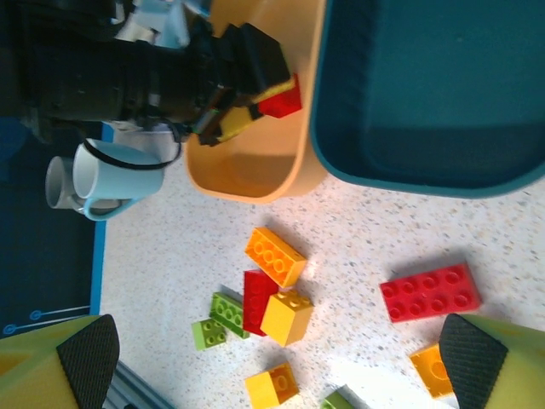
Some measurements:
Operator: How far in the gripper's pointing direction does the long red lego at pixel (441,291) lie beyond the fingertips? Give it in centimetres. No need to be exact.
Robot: 12cm
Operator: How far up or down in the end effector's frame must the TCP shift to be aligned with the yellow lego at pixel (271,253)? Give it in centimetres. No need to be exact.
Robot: Down by 12cm
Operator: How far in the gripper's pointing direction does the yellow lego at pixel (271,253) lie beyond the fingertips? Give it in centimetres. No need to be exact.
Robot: 22cm
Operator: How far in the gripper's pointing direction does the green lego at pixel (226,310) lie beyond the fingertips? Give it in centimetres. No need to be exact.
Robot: 23cm
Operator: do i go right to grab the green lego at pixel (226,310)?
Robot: No
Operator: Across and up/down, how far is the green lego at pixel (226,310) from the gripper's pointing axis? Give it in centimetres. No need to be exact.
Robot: Left by 6cm and down by 21cm
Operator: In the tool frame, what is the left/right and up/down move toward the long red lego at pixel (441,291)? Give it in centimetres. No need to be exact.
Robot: Right by 12cm and down by 9cm
